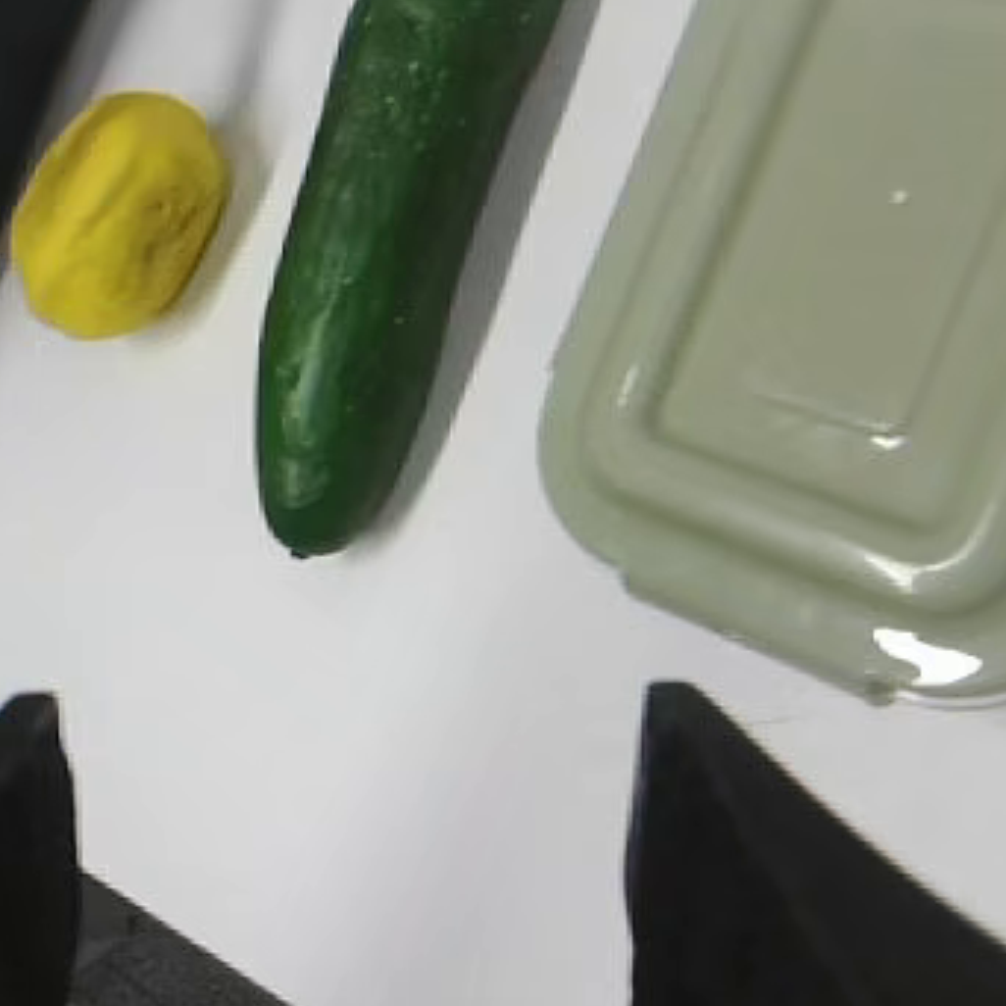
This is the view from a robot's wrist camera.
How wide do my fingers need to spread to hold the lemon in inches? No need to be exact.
Best guess: 2 inches.
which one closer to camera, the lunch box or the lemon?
The lunch box, I think.
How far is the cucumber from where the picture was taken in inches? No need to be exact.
13 inches or so.
